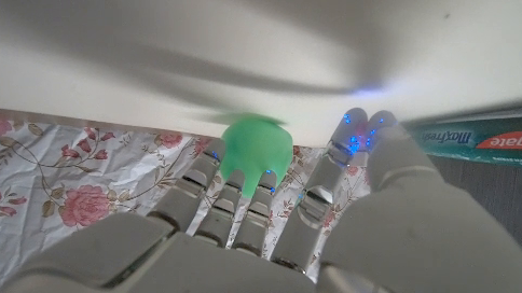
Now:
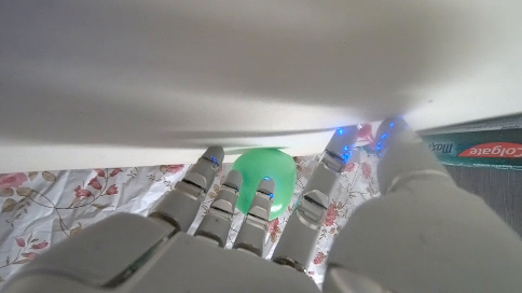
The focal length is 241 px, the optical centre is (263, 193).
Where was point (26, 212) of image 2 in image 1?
[6, 164]
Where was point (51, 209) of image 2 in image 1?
[34, 165]
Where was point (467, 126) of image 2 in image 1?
[491, 113]
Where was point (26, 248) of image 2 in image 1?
[2, 201]
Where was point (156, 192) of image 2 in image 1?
[148, 164]
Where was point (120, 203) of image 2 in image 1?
[108, 169]
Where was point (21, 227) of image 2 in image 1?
out of view
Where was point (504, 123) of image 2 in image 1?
out of view
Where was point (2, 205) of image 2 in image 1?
out of view
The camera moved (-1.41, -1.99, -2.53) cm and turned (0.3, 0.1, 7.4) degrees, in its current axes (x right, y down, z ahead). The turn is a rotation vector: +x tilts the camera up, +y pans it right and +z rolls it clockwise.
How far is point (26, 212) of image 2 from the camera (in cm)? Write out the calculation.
Match in image 1: (6, 164)
Lens distortion: small
Corrected for the turn = (6, 164) rotated by (-0.3, -0.1, -7.4) degrees = (4, 199)
Shift in x = 4 - 26 = -22 px
Pixels from centre = 4 - 263 = -259 px
Depth = (focal length * move right - pixels from centre * move ahead) / shift = (241 * (-1.41) - (-259) * (-2.53)) / (-22) = (-339.81 - 655.27) / (-22) = -995.08 / (-22) = 45.2 cm
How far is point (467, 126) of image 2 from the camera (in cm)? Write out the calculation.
Match in image 1: (491, 113)
Lens distortion: small, but non-square pixels can throw off triangulation
Depth by eye ~ 18.7 cm
